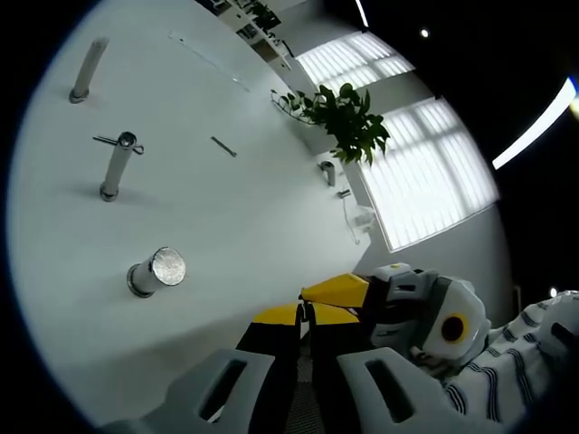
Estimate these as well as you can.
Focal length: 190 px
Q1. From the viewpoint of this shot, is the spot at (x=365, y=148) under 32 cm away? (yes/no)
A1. no

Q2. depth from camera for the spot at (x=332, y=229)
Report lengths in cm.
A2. ~62.2 cm

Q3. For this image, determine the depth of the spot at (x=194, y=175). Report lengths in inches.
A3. ~7.4 in

